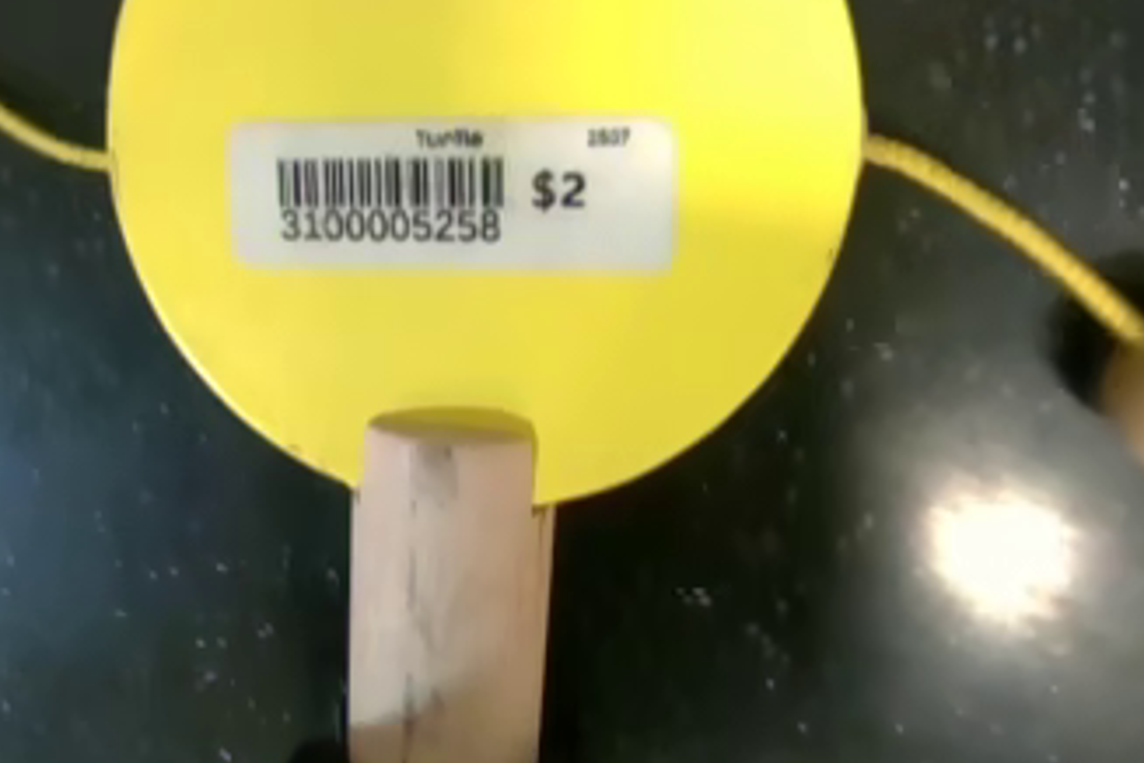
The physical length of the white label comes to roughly 3 centimetres.
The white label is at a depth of 8 centimetres.
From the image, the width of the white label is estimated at 1 centimetre.
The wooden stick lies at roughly 8 centimetres from the camera.
